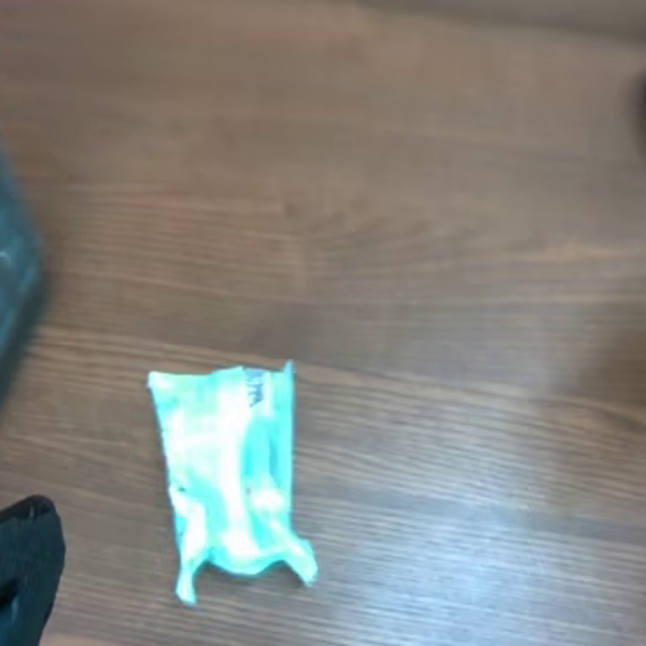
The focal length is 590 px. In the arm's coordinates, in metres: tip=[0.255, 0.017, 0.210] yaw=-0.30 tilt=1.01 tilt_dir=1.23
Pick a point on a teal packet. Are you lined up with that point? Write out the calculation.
Teal packet: pixel (225, 411)
Spot straight below the gripper: (326, 632)
Error right in the picture ~ -0.058 m
Error up in the picture ~ 0.102 m
Picture right, in the arm's axes = (cos(yaw), sin(yaw)) = (cos(-0.30), sin(-0.30)) = (0.955, -0.296)
Picture up, in the arm's axes = (-sin(yaw), cos(yaw)) = (0.296, 0.955)
Move = error right * picture right + error up * picture up = -0.058 * (0.955, -0.296) + 0.102 * (0.296, 0.955) = (-0.025, 0.115) m
Target = tip + move = (0.255, 0.017) + (-0.025, 0.115) = (0.230, 0.132) m
Length of the move = sqrt((-0.025)**2 + 0.115**2) = 0.118 m
Lined up (within 0.02 m)? 0.118 >= 0.02, so no
